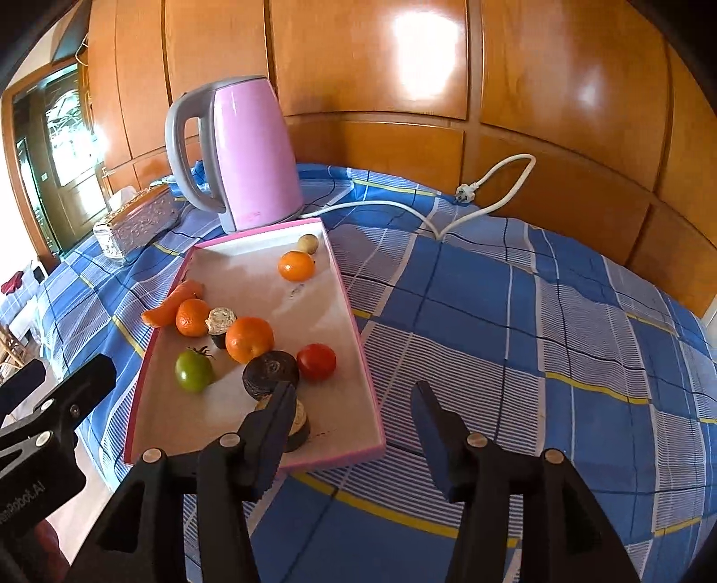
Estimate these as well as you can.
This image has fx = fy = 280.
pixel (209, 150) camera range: 282 millimetres.
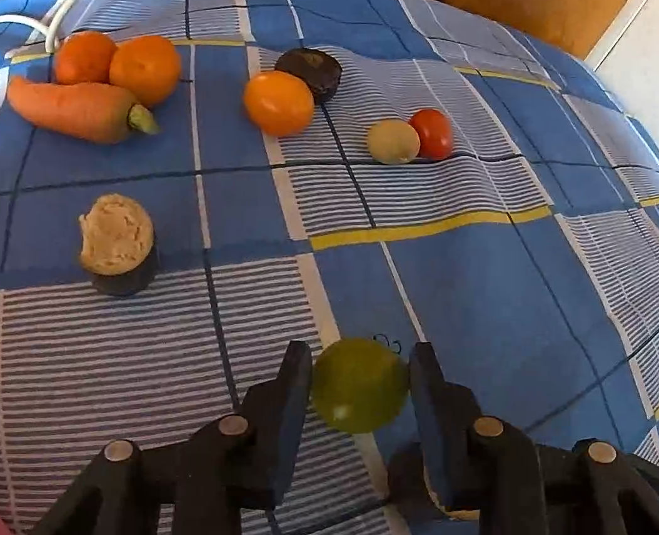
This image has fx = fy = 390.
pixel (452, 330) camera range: 161 millimetres.
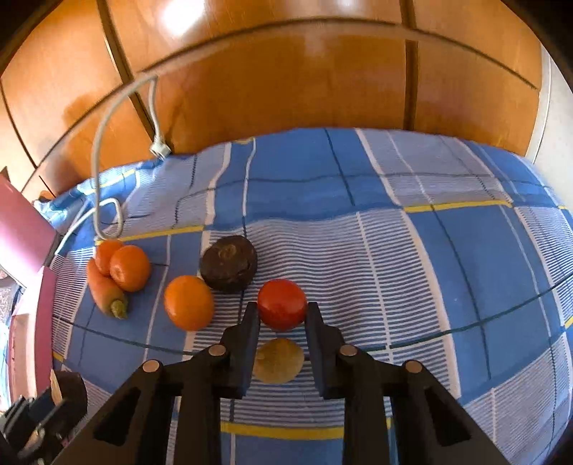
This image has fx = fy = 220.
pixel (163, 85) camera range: 203 millimetres.
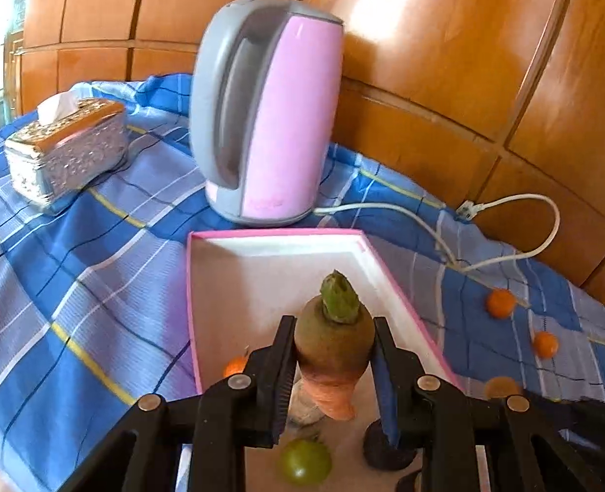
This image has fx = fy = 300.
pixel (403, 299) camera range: 266 millimetres.
